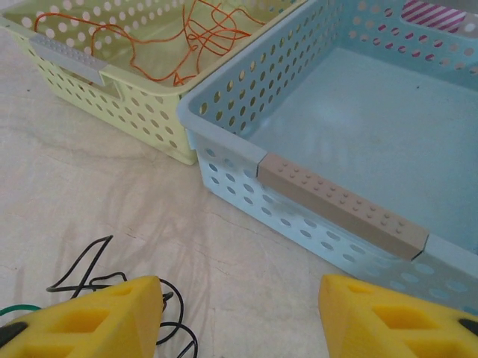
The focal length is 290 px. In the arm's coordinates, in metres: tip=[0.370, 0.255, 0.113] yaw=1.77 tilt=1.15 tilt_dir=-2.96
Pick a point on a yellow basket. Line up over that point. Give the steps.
Yellow basket: at (101, 83)
Going straight down, the gripper lands at: (236, 349)
Offset right in the image: about -0.095 m
Offset up in the image: about 0.151 m
Image right, in the arm's axes = (cos(yaw), sin(yaw)) = (cos(1.77), sin(1.77)) = (-0.198, 0.980)
Image up, in the arm's axes = (-sin(yaw), cos(yaw)) = (-0.980, -0.198)
Move = offset right * image right + offset up * image up = -0.095 * (-0.198, 0.980) + 0.151 * (-0.980, -0.198) = (-0.129, -0.123) m
Target = tip + move = (0.370, 0.255) + (-0.129, -0.123) = (0.241, 0.132) m
Length of the move = sqrt((-0.129)^2 + (-0.123)^2) = 0.178 m
Lined up before moving (within 0.02 m)? 0.178 >= 0.02, so no
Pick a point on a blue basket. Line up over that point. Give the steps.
Blue basket: at (352, 95)
Going straight down, the gripper lands at: (236, 349)
Offset right in the image: about 0.123 m
Offset up in the image: about 0.232 m
Image right, in the arm's axes = (cos(yaw), sin(yaw)) = (cos(1.77), sin(1.77)) = (-0.198, 0.980)
Image up, in the arm's axes = (-sin(yaw), cos(yaw)) = (-0.980, -0.198)
Move = offset right * image right + offset up * image up = 0.123 * (-0.198, 0.980) + 0.232 * (-0.980, -0.198) = (-0.252, 0.075) m
Target = tip + move = (0.370, 0.255) + (-0.252, 0.075) = (0.118, 0.330) m
Length of the move = sqrt((-0.252)^2 + 0.075^2) = 0.263 m
Lined up before moving (within 0.02 m)? 0.263 >= 0.02, so no
